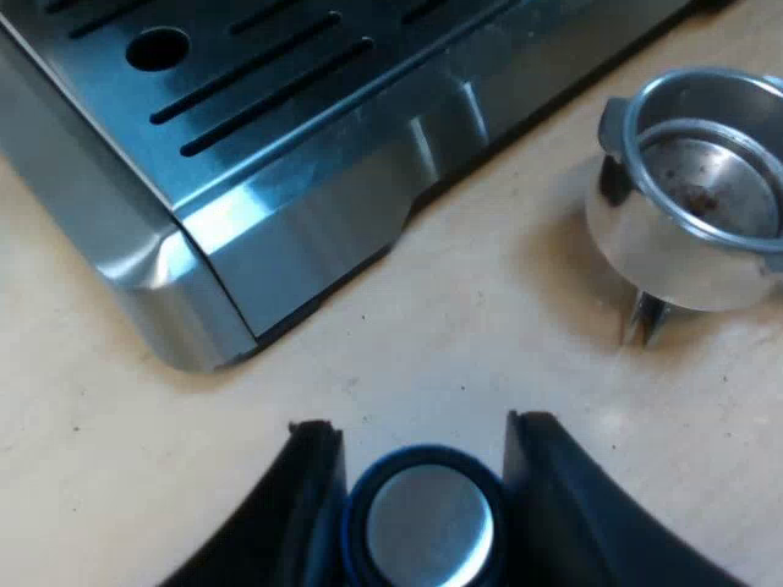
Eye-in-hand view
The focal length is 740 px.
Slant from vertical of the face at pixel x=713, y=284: 3 deg
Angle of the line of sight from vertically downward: 32 deg
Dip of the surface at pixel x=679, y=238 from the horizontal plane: 87 deg
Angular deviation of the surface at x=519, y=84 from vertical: 12 deg
